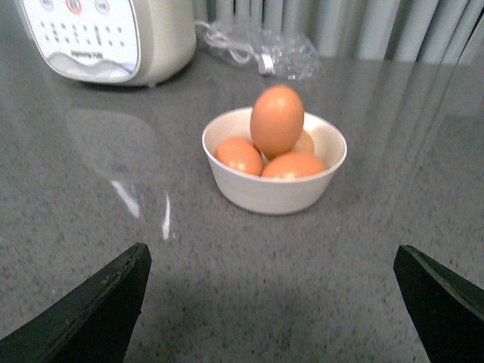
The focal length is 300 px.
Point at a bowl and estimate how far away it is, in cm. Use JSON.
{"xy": [265, 196], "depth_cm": 22.3}
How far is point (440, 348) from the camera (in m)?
0.081
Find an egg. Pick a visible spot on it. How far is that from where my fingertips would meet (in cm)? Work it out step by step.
Where the fingertips would meet: at (266, 253), depth ≈ 10.0 cm
Egg: at (277, 110), depth ≈ 22.6 cm
Forward = object depth - fingertip depth = 22.6 - 10.0 = 12.6 cm
Right of the fingertips ≈ 1.9 cm
Down from the fingertips ≈ -7.9 cm
Total distance = sqrt(forward^2 + right^2 + down^2) = sqrt(12.6^2 + 1.9^2 + (-7.9)^2) = 15.0 cm
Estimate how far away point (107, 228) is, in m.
0.231
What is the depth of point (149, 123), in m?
0.366
